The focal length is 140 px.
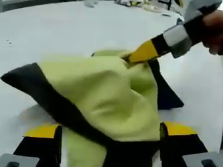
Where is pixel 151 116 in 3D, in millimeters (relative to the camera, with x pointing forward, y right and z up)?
(182, 53, -45)

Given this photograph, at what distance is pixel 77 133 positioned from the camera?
185 mm

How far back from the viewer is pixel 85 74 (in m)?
0.160

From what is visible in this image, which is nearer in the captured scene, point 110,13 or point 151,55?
point 151,55

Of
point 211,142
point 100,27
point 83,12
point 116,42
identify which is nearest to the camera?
point 211,142

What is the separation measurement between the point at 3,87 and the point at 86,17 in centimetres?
56.8

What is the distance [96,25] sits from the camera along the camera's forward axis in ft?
1.881

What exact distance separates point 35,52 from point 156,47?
1.001ft

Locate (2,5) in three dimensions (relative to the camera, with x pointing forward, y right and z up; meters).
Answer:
(1.227, -1.444, 0.961)

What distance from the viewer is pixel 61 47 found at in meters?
0.375

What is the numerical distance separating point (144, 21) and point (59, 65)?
737 mm

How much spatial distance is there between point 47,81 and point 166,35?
0.165 meters

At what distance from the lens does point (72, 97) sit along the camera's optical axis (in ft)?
0.529

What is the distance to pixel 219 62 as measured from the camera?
18.93 inches

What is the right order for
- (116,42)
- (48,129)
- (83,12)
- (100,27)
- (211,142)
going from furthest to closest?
(83,12)
(100,27)
(116,42)
(211,142)
(48,129)

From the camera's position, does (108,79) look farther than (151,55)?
No

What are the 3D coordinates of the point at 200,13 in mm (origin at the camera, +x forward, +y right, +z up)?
(156, 130, 94)

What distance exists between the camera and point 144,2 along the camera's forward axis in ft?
4.190

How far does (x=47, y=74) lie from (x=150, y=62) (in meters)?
0.158

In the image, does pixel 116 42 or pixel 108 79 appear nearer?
pixel 108 79

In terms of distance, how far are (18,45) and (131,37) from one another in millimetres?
400

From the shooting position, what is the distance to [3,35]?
38.3 cm

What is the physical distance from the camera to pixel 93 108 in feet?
0.522
